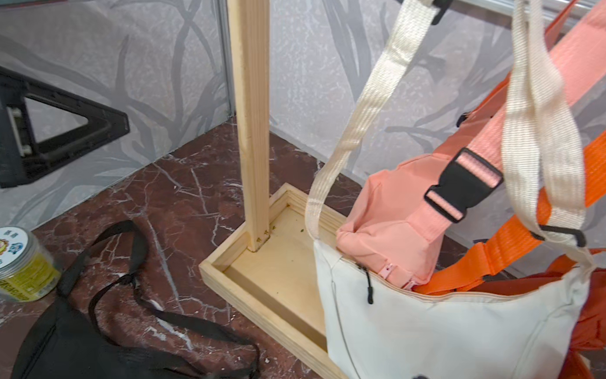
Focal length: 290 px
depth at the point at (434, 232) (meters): 0.32
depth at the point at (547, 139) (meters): 0.21
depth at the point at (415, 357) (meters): 0.34
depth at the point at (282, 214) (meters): 0.62
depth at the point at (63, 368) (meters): 0.39
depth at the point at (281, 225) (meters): 0.60
